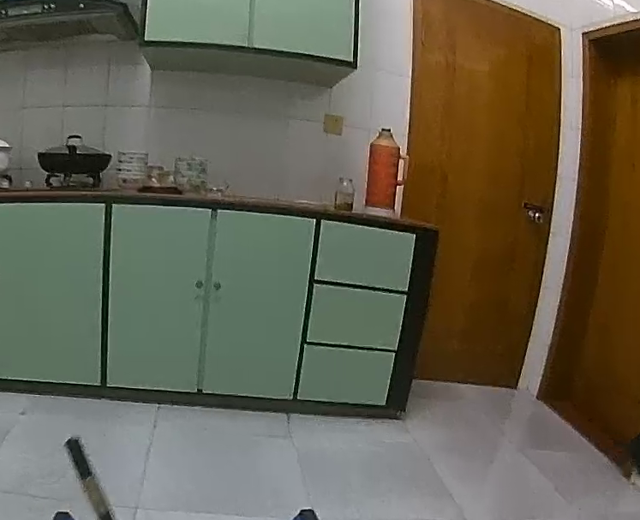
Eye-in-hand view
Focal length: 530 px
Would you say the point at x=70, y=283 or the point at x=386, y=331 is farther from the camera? the point at x=386, y=331
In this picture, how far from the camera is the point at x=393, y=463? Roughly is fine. 1.7 m
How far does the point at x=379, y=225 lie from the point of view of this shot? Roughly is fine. 1.9 m
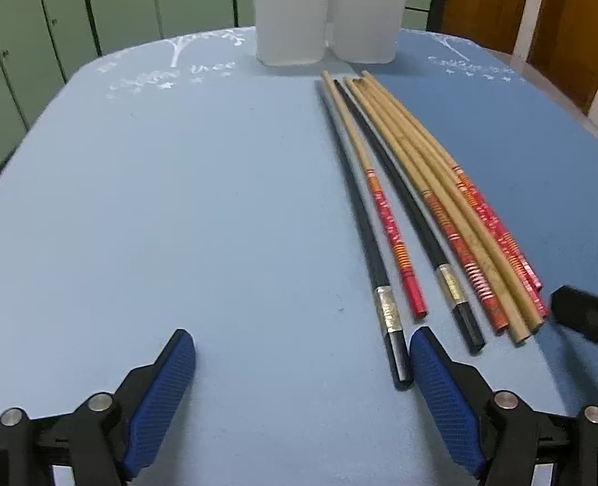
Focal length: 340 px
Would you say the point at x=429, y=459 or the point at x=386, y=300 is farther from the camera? the point at x=386, y=300
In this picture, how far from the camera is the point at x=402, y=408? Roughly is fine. 0.1 m
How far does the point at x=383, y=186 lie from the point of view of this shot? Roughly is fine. 0.2 m
